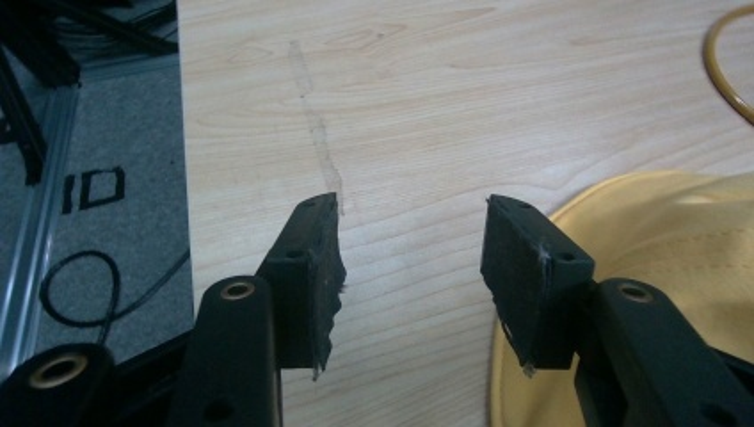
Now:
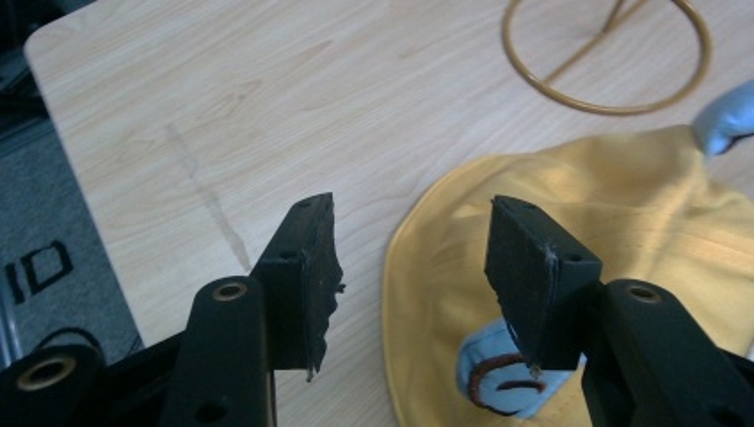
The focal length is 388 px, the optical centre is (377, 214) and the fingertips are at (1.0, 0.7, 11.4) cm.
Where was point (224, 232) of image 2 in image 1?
[323, 164]
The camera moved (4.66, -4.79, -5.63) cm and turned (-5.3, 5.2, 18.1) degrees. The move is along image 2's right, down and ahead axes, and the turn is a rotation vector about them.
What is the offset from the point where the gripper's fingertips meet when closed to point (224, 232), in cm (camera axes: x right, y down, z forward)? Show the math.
Match in image 1: (323, 164)
Lens distortion: small
Without the rotation = (323, 164) rotated by (5.3, -5.2, -18.1) degrees = (267, 152)
Parallax in y = 152 - 232 = -80 px
Pixels from centre = 152 - 214 = -62 px
Depth = (focal length · move down - pixels from centre · move ahead) / parallax = (388 · (-4.79) - (-62) · (-5.63)) / (-80) = (-1858.52 - 349.06) / (-80) = -2207.58 / (-80) = 27.6 cm
Right of the camera = (x - centre x) · depth / focal length = (224 - 377) · 27.6 / 388 = -10.9 cm
Down from the camera = (y - centre y) · depth / focal length = (232 - 214) · 27.6 / 388 = 1.3 cm
From the fingertips = (right, down, depth) - fingertips = (-10.9, 1.3, 27.6) - (1.0, 0.7, 11.4) = (-11.9, 0.6, 16.2) cm
Is that point where the fingertips would close? no
